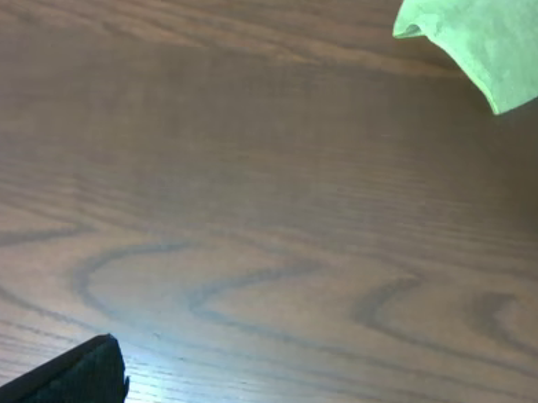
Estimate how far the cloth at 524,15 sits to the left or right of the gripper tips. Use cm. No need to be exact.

That's 16 cm to the right.

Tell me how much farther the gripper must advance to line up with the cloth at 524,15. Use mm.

333 mm more.

